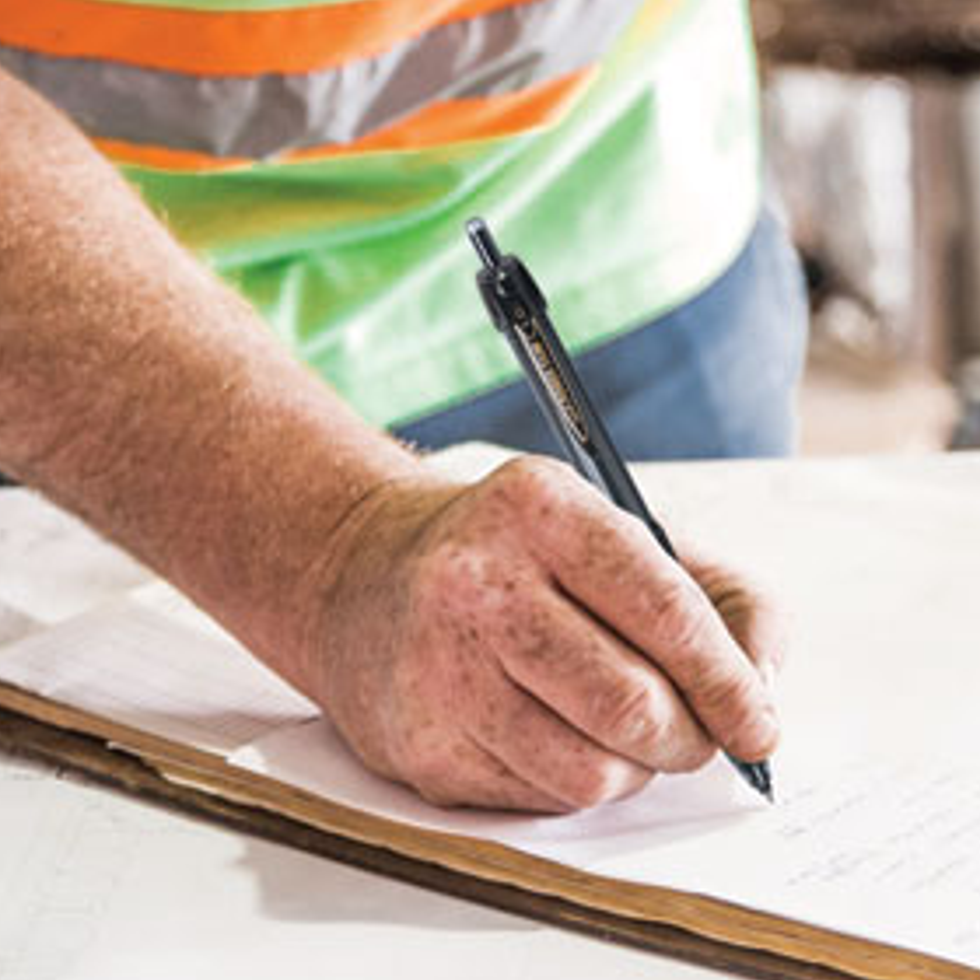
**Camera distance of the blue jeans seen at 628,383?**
Depth: 118.8 centimetres.

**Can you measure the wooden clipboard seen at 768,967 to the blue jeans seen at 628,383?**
About 45.8 centimetres apart.

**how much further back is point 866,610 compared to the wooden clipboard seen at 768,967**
Point 866,610 is farther by 17.2 centimetres.

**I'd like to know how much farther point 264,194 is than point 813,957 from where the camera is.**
33.7 centimetres more distance.

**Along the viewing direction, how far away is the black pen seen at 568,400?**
Around 85.0 centimetres.

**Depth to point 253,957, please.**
Around 77.3 centimetres.

